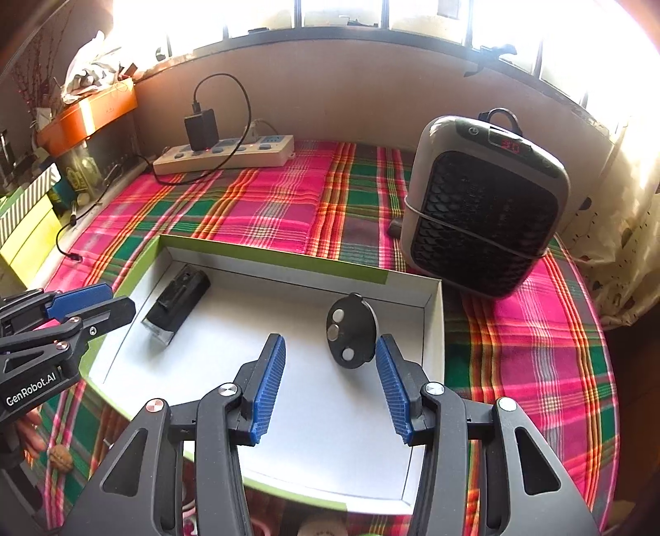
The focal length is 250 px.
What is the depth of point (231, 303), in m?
0.19
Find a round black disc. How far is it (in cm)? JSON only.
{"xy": [351, 336], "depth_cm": 15.1}
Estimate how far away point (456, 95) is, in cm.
29.3
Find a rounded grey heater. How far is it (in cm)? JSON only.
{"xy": [483, 206], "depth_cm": 13.7}
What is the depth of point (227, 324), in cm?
17.7
